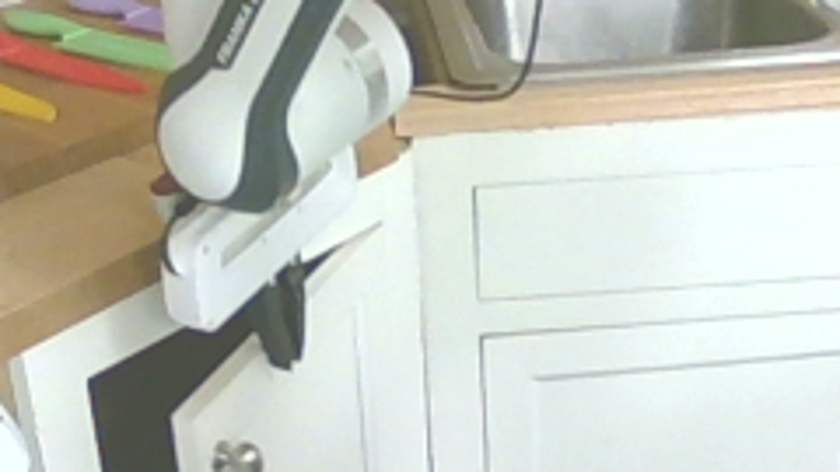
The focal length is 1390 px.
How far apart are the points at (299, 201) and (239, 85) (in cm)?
25.6
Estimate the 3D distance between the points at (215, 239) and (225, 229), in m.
0.012
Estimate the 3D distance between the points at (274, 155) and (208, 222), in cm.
16.6
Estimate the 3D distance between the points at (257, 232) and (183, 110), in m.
0.201
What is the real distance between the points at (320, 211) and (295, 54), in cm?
31.3
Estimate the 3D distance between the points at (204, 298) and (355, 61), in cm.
21.4
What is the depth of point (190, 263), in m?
0.949
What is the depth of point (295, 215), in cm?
103.8
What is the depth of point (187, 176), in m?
0.840
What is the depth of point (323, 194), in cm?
106.3
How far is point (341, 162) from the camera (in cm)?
107.4
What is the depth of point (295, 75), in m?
0.775
